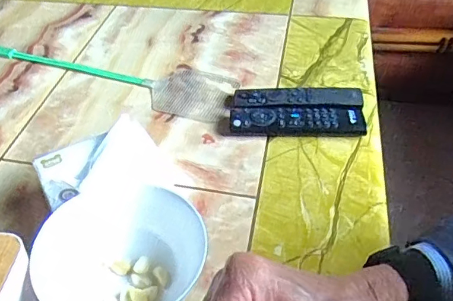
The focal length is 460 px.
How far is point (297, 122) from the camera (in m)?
0.560
